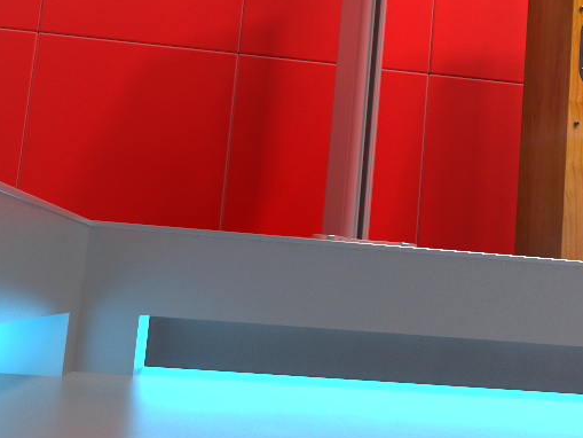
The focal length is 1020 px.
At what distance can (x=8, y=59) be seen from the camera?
2590 mm

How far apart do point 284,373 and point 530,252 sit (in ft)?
2.00

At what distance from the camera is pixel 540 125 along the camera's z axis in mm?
2196

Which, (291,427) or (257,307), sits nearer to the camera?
(291,427)

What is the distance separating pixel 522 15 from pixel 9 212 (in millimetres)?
1829

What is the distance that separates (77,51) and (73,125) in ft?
0.62

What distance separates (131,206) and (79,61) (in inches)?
15.4

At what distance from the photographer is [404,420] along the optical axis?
4.57 feet

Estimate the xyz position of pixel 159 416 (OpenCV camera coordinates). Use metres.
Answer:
(-0.16, 0.24, 1.27)

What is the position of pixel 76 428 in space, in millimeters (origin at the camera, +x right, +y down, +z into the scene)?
(-227, 221, 1135)

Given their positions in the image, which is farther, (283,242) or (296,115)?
(296,115)

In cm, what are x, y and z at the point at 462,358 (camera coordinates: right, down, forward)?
(34, 27, 200)

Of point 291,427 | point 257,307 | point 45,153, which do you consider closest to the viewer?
point 291,427

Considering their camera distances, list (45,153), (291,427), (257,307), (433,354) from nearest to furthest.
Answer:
1. (291,427)
2. (257,307)
3. (433,354)
4. (45,153)

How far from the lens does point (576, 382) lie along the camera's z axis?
2.01m

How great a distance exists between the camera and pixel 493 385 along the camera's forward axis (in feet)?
6.58

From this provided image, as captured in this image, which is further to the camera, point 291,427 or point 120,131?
point 120,131

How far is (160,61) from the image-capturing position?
2.61 metres

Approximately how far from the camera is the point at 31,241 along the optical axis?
132 centimetres

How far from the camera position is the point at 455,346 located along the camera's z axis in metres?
2.01

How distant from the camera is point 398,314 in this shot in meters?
1.80

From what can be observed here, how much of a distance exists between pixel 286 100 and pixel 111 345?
103 centimetres

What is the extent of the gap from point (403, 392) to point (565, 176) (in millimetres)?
601
